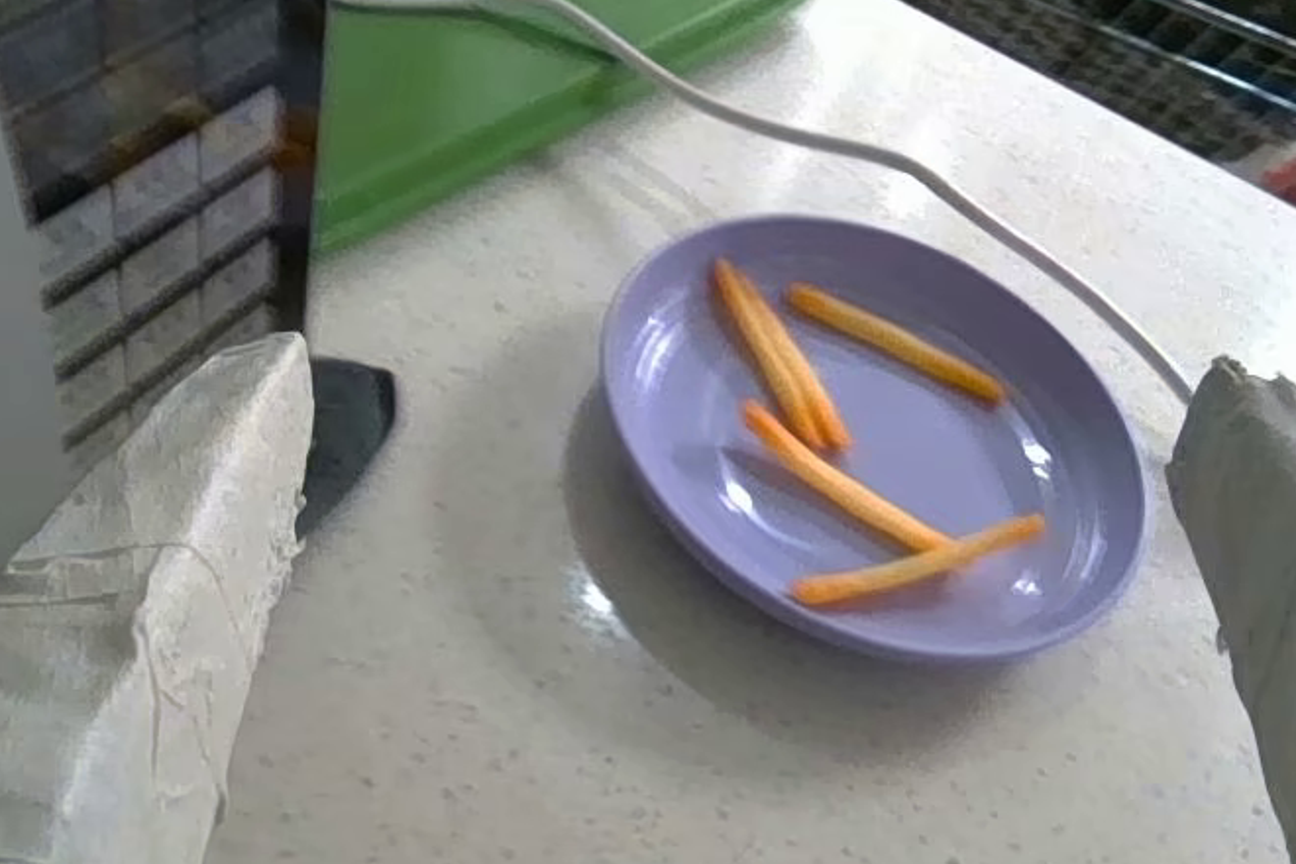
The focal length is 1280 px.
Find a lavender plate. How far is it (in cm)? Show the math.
Pixel: (965, 460)
Edge pixels: (628, 278), (1113, 601)
Size in the image = √((1113 − 628)² + (601 − 278)²) = 583 px
Real size ≈ 20.0 cm
Distance = focal length × real size / size in the image = 1280 × 20.0 / 583 = 43.9 cm
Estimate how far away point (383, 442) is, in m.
0.417
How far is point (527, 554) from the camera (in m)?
0.402
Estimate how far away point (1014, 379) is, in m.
0.506
